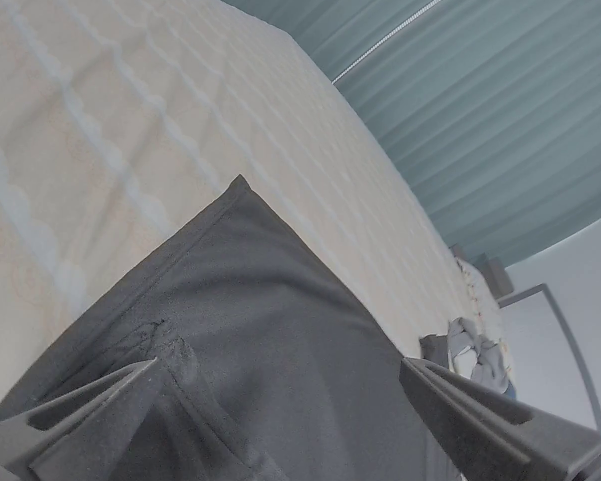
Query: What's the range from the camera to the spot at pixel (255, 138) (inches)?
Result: 12.6 inches
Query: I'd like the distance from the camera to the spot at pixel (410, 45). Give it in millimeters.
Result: 1118 millimeters
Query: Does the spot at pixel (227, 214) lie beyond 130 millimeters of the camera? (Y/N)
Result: Y
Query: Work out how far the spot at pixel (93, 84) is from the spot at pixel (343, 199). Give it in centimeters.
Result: 38.4 centimeters
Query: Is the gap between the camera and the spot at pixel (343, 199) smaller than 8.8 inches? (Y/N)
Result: N
